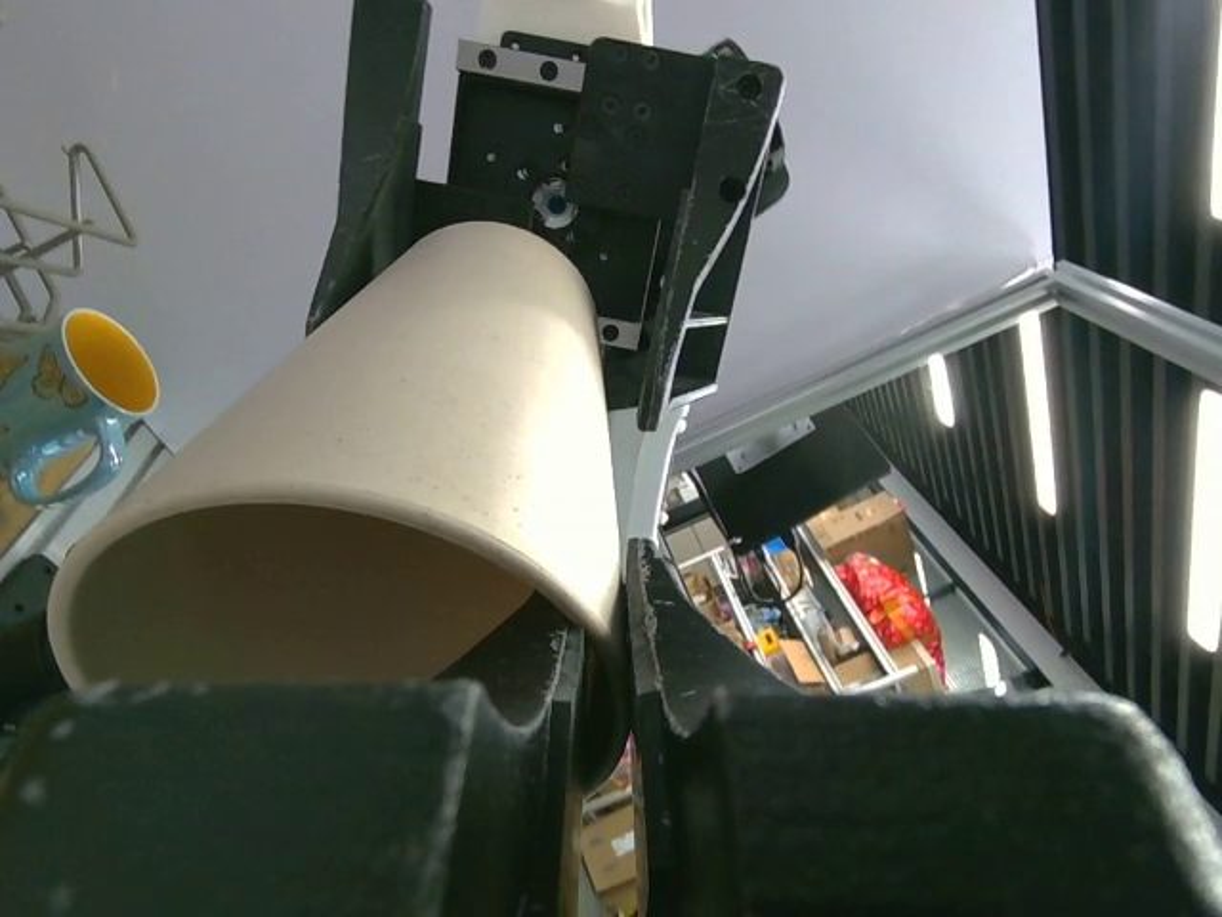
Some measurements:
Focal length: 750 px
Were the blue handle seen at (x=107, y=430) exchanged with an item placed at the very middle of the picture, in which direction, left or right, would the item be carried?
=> left
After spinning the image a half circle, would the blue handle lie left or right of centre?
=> right
